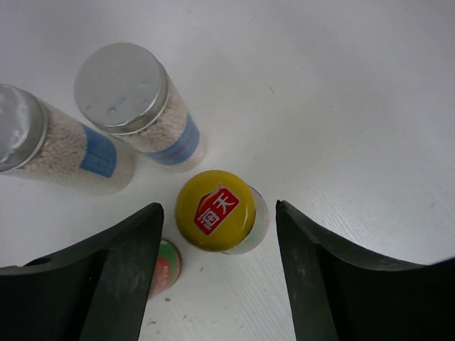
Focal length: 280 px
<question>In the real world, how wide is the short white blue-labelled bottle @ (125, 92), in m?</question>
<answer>Around 0.049 meters, I'd say.</answer>
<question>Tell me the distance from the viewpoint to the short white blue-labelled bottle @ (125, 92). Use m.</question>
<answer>Somewhere near 0.168 meters.</answer>
